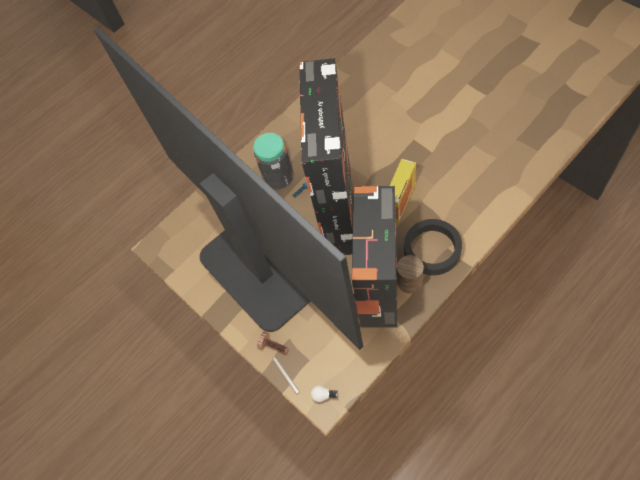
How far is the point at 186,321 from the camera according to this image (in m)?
1.808

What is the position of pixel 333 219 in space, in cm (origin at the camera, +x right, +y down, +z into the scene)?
(2.2, -3.3, 98.3)

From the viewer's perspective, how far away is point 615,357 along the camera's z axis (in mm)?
1610

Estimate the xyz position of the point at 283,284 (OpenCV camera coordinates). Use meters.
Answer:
(-0.064, 0.078, 1.077)

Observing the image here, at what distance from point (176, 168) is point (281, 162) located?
3.454 feet

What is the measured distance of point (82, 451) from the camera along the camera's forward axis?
1.669m

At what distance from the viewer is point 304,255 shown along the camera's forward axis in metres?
0.772

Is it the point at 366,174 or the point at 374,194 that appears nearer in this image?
the point at 374,194

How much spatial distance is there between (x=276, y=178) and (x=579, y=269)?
102.8 cm

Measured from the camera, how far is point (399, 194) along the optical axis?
1.061 metres

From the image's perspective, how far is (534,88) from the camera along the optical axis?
121.8cm

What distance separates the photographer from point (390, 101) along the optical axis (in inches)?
49.11

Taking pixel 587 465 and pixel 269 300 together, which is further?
pixel 587 465

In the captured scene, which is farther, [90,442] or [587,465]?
[90,442]

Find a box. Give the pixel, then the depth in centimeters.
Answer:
(403, 185), 106.8 centimeters

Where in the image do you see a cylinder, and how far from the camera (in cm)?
(410,274), 100.0 cm

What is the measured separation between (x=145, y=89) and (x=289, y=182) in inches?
15.08

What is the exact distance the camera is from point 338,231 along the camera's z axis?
101.9 cm

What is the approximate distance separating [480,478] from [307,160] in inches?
41.73
